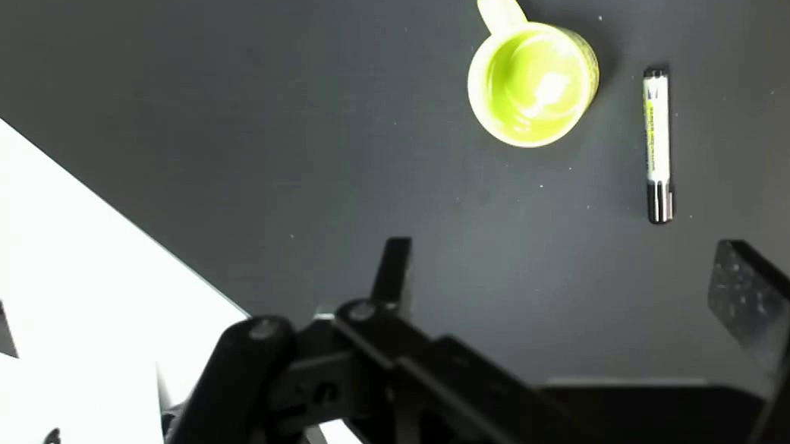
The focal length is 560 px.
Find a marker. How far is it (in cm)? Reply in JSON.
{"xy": [659, 139], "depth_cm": 44.9}
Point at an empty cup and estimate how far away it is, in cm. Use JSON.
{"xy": [535, 85], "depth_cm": 47.9}
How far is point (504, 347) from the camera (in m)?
0.569
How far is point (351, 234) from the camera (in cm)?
58.9
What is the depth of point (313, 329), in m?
0.118
